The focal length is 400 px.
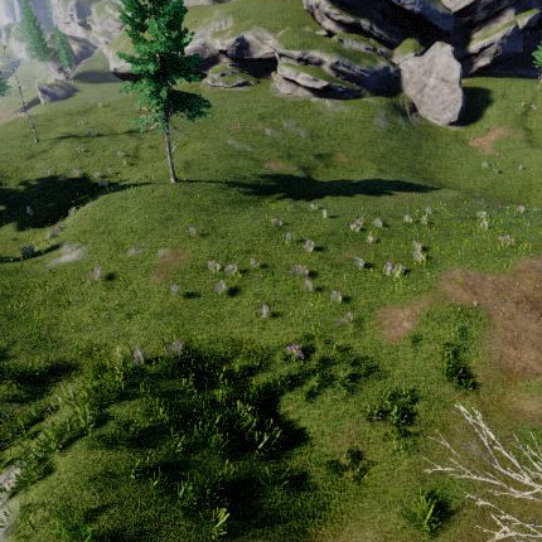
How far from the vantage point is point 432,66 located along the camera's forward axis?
141ft

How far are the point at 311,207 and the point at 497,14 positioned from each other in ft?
137

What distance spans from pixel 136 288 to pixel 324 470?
11.3 m

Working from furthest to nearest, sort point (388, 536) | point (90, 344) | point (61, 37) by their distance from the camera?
point (61, 37), point (90, 344), point (388, 536)

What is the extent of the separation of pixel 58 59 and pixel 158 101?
68.6 m

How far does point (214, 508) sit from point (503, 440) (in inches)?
318

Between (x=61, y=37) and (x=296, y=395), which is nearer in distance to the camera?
(x=296, y=395)

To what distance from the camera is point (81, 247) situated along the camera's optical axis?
21.8 meters

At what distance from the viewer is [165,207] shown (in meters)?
25.0

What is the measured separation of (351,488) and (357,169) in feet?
94.0

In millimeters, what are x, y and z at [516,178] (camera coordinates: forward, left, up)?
(36026, -23462, 8856)

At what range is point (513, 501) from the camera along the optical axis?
10.4 meters

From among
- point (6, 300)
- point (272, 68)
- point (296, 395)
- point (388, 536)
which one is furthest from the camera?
point (272, 68)

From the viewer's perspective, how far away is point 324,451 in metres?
12.8

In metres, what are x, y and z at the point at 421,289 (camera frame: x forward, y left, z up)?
(17.32, -6.58, -0.73)

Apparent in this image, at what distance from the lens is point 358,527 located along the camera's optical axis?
10.6m

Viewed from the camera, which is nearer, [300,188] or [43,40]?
[300,188]

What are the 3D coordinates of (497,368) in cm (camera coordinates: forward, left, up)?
(1406, -792, -334)

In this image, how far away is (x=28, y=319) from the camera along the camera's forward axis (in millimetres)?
17738

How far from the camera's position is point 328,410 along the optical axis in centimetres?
1374

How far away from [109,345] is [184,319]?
299 cm

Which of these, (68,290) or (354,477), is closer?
(354,477)

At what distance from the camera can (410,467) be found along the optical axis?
1166cm
